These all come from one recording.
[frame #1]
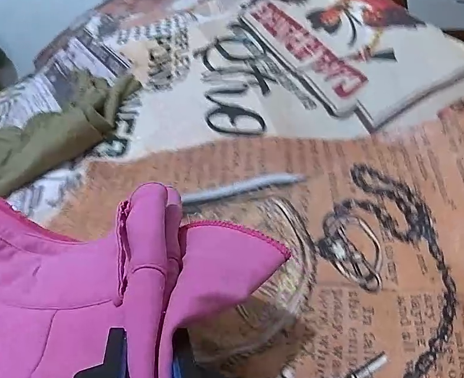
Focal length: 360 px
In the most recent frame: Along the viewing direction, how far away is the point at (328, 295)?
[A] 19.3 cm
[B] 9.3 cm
A

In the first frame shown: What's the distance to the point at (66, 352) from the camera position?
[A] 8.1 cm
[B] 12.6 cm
B

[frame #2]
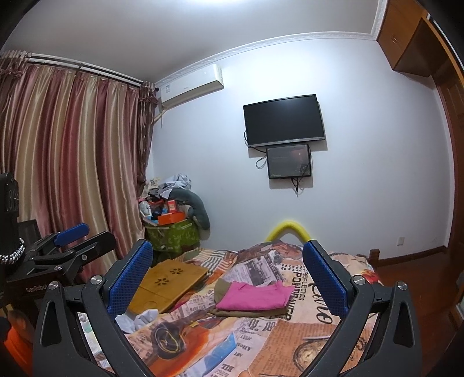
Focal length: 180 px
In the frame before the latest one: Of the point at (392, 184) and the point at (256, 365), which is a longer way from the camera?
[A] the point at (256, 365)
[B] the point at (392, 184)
B

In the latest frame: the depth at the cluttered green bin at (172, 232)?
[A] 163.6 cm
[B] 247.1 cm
A

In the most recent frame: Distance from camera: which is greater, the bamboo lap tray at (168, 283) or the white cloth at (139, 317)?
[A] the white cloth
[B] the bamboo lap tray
B

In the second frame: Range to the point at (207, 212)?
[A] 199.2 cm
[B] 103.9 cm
A

